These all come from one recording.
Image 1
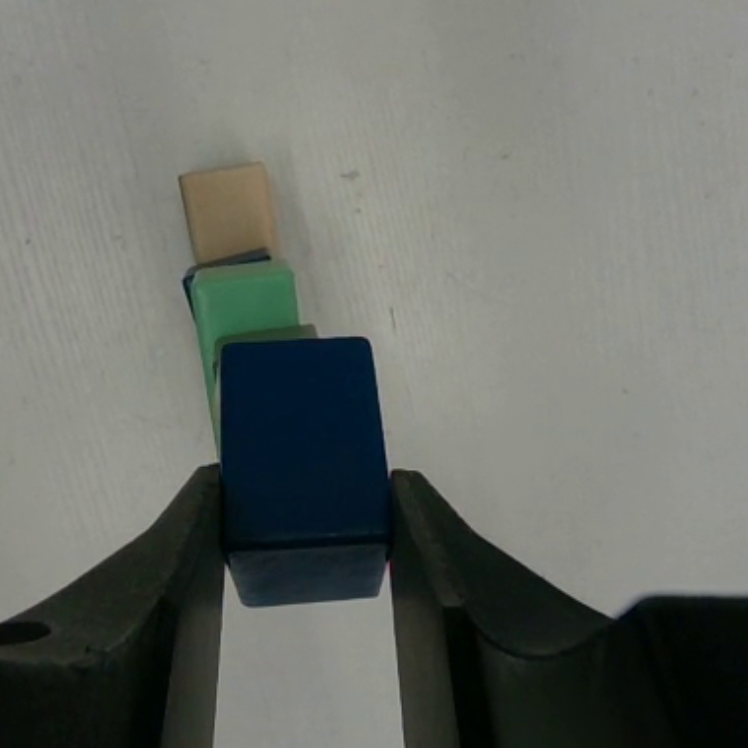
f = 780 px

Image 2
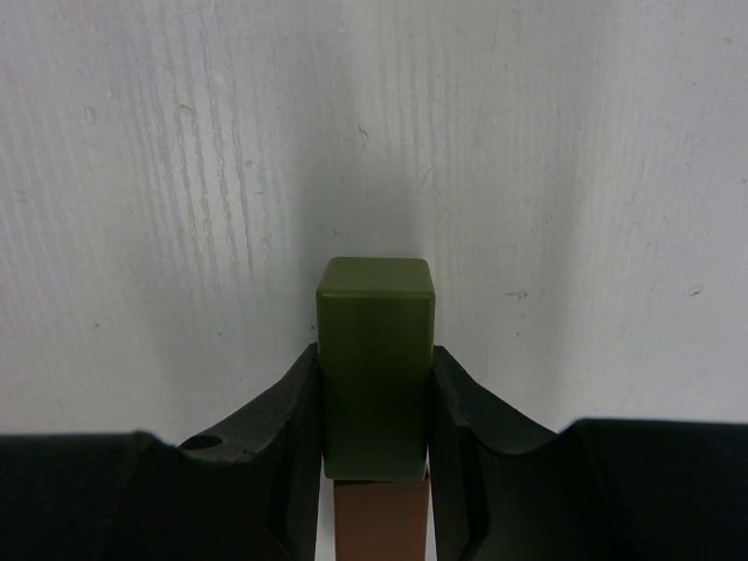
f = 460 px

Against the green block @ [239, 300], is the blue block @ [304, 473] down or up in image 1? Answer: down
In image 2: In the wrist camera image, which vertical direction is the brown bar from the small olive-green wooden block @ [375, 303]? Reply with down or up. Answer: down
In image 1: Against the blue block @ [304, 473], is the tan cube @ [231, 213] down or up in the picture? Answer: up
